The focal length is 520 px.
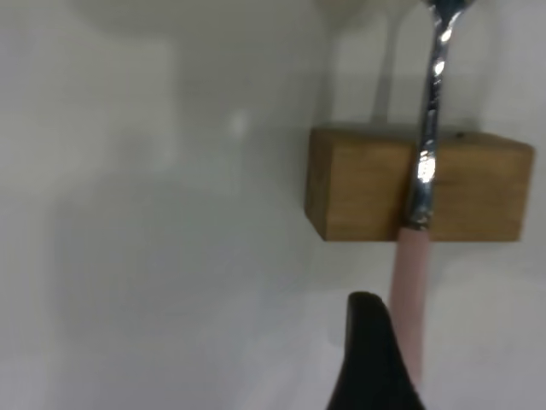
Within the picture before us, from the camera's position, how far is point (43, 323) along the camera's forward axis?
7.17 inches

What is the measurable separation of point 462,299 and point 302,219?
0.072 metres

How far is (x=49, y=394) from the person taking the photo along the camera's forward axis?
18.9 centimetres

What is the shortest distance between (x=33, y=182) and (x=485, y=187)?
14.2 cm

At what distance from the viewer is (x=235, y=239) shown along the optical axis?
184mm

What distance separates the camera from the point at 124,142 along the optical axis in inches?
6.73

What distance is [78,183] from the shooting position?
0.172m

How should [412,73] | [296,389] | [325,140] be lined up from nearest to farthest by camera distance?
[325,140]
[412,73]
[296,389]

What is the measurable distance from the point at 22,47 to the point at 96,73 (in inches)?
0.88

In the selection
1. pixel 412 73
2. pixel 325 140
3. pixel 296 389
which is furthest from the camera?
pixel 296 389

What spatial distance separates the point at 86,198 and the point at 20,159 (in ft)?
0.075

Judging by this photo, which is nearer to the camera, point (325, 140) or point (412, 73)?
point (325, 140)

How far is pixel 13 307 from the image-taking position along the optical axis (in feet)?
0.588

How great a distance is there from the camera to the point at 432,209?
0.157 meters

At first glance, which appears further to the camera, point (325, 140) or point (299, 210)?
point (299, 210)

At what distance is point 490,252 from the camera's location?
0.655 ft

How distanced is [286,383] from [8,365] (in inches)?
3.92

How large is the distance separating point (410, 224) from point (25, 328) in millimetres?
134

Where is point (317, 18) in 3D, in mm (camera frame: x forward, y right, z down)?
(170, 13, -62)

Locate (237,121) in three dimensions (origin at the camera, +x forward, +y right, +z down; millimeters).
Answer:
(174, -14, -30)

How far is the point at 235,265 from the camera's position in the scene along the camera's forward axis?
0.612 ft

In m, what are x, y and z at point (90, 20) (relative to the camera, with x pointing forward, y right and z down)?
(0.161, -0.057, -0.058)
